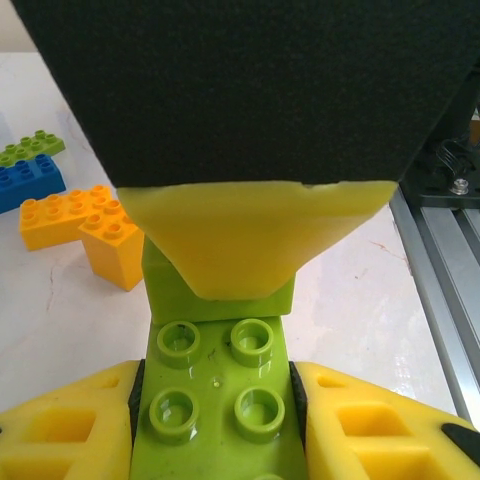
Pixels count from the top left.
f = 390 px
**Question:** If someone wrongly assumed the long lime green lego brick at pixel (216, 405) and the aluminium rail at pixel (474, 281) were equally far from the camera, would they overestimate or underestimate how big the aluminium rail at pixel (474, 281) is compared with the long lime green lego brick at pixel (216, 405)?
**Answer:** underestimate

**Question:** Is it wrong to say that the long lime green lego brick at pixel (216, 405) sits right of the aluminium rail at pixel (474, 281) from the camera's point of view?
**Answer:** yes

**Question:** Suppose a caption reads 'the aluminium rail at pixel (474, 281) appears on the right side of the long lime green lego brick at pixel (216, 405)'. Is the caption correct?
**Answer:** yes

